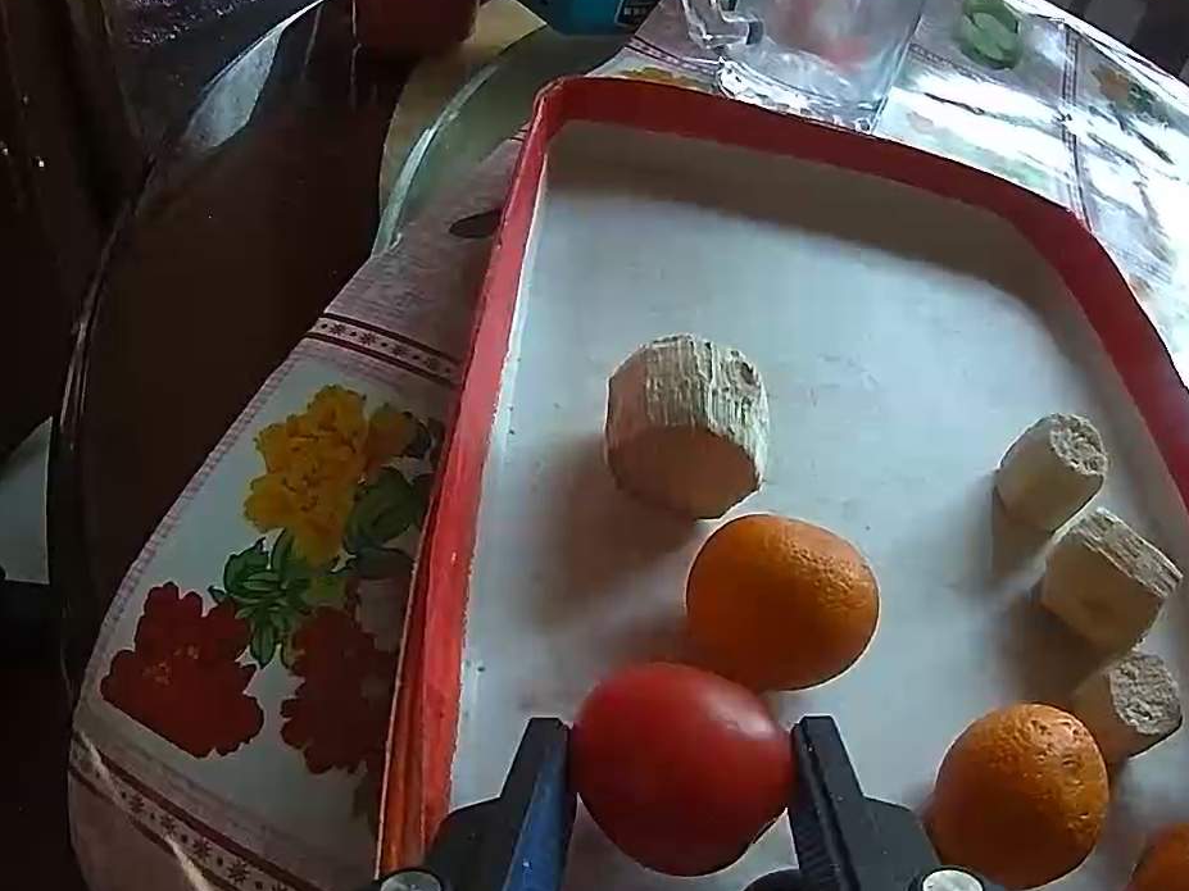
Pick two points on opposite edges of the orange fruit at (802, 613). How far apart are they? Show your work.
True size ≈ 3.4 cm
Edge pixels: (688, 575), (871, 636)
Size in pixels = √((871 − 688)² + (636 − 575)²) = 193 px
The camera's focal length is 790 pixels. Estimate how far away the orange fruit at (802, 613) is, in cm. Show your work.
Distance = focal length × true size / size in pixels = 790 × 3.4 / 193 = 13.9 cm
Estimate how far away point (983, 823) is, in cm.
12.4
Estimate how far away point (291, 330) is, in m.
0.217
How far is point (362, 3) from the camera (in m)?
0.329
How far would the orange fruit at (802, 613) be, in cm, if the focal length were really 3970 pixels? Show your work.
Distance = focal length × true size / size in pixels = 3970 × 3.4 / 193 = 69.9 cm
